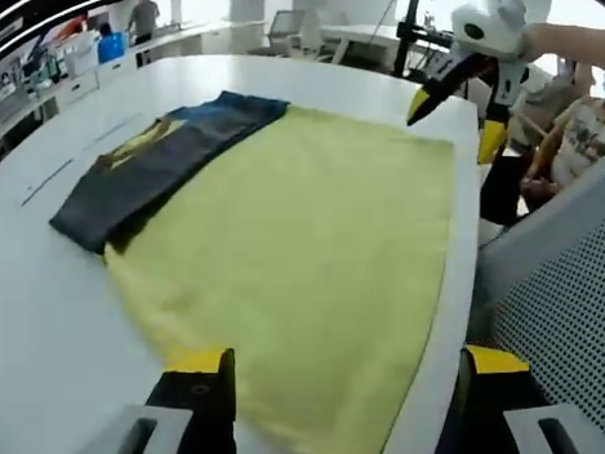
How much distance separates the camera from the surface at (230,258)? Roughly 19.3 cm from the viewpoint.
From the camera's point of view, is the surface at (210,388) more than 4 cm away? yep
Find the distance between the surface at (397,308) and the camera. The surface at (397,308) sits about 16.4 cm away.
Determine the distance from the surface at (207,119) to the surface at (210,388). It's about 36.8 cm.
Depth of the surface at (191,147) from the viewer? About 30.3 cm from the camera.
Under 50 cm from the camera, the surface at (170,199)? yep
